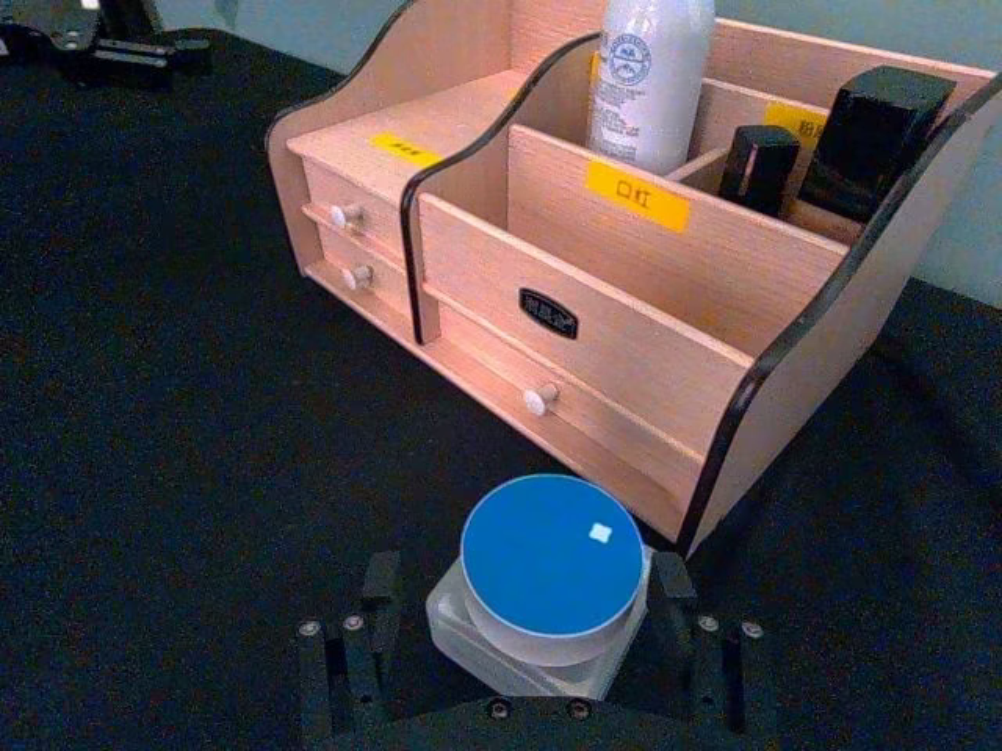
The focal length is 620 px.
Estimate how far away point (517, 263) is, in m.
0.241
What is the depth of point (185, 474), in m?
0.272
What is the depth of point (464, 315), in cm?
28.6
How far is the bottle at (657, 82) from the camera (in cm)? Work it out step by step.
Real size: about 4.2 cm
Opposite edges: (600, 73), (701, 90)
Size in pixels = sqrt((701 - 600)^2 + (90 - 73)^2) = 102 px
Depth = focal length * real size / size in pixels = 620 * 4.2 / 102 = 25.5 cm
